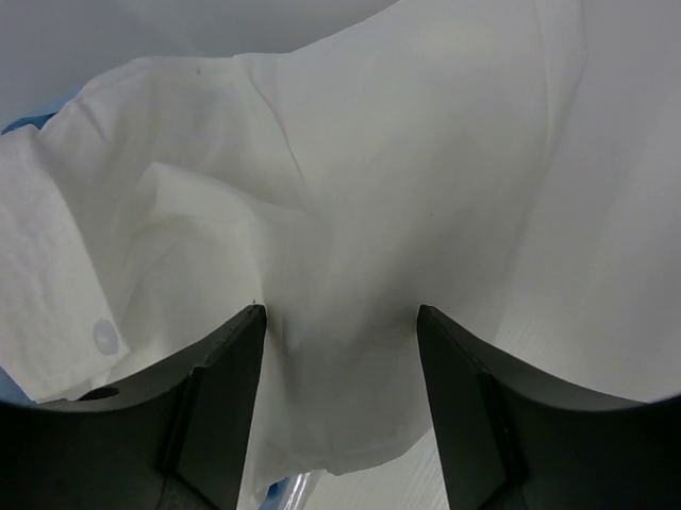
### which of the spot at <534, 397> and the spot at <345, 70> does the camera see from farther away
the spot at <345, 70>

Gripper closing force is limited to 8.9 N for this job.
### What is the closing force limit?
The closing force limit is 8.9 N.

### Camera distance of the white shirt at <372, 159>? Measure in centimetres.
16.9 centimetres

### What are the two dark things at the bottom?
They are the black fingers of the gripper.

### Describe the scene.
A piece of white cloth, possibly a garment, lies rumpled across a pale surface. Two black gripper fingers reach in from the bottom corners, and bits of something blue show at the cloth's edges.

### What distance is the spot at <504, 401> from the camera at? Measure in centimetres.
7.0 centimetres

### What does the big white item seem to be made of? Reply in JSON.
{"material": "fabric"}

